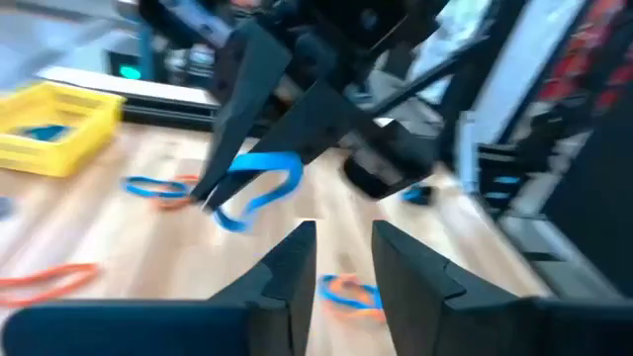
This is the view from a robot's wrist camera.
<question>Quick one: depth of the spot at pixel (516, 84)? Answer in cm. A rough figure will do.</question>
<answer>About 251 cm from the camera.</answer>
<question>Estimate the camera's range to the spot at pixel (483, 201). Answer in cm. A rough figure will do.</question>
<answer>56 cm or so.</answer>
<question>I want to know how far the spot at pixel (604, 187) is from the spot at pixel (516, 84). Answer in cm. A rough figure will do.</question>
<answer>approx 109 cm</answer>
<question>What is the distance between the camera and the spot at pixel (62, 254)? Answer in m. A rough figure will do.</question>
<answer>Around 0.30 m.</answer>
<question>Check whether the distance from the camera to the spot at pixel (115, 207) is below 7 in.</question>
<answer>Nope</answer>
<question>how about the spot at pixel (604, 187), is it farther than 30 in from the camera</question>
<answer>Yep</answer>
